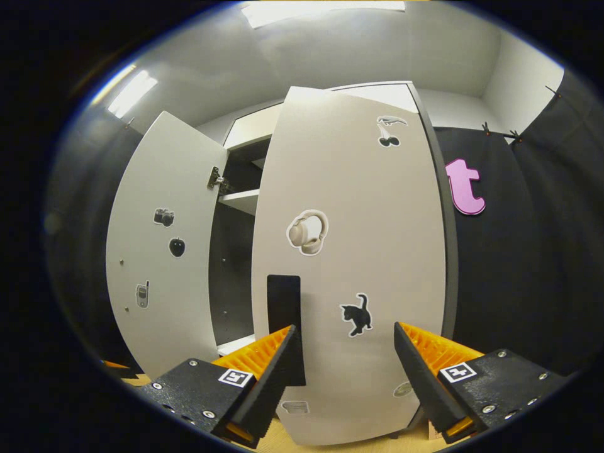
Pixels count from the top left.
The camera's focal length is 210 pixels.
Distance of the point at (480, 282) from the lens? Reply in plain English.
Approximately 47.3 cm.
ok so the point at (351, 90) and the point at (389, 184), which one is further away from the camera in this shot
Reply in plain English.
The point at (351, 90) is deeper.
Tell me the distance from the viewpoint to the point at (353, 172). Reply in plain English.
The depth is 26.6 cm.
